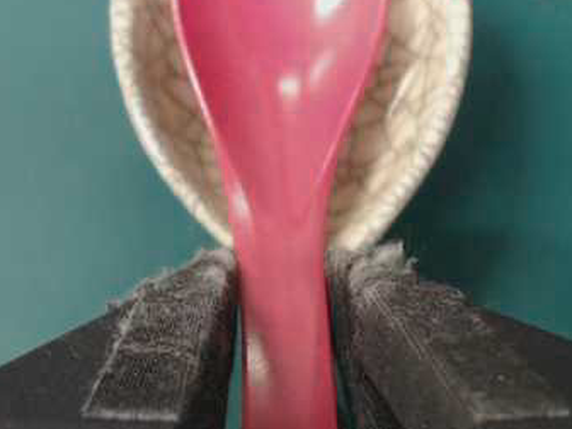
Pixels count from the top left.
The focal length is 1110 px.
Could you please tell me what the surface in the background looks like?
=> It is a plain teal surface.
Please report the distance between the lens and the spoon at (280, 21). Answer in inches. Roughly is fine.
=> 8 inches
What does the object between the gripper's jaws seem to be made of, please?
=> Smooth, glossy plastic
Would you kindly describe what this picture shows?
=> A gripper with worn, dark-covered jaws is around the handle of a pinkish-red spoon, with a cream, crackle-patterned, dish-like object behind it.
How far away does the spot at (19, 74) sit from the point where this was shot? Answer in inches. Roughly is fine.
=> 8 inches
Could you work out the distance between the spoon at (280, 21) and the spot at (96, 344)? Answer in inches. Roughly is fine.
=> 4 inches
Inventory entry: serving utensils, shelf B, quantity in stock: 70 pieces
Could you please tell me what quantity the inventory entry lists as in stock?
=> The entry lists 70 pieces in stock.
For this image, determine the depth of the spot at (196, 50). Answer in inches. Roughly is fine.
=> 8 inches
